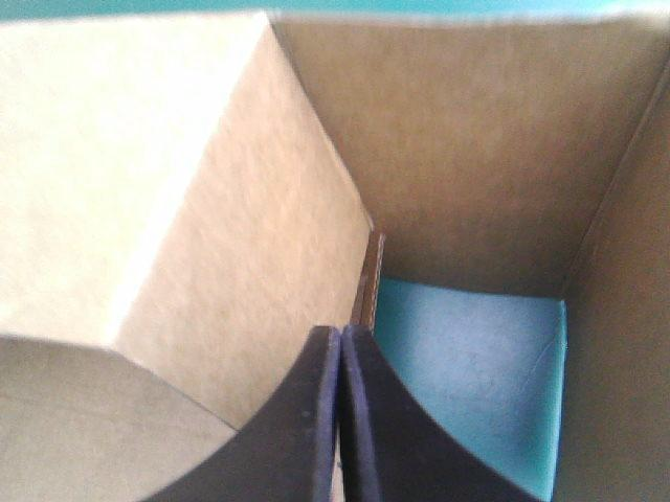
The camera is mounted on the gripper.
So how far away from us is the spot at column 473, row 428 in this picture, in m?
0.264 metres
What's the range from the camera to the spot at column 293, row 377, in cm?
9.3 centimetres
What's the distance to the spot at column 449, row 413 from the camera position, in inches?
10.6 inches
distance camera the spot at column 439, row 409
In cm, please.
27.1 centimetres
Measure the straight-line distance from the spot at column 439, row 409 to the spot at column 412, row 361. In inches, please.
1.1 inches
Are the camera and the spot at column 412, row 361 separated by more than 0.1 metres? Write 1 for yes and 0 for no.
1
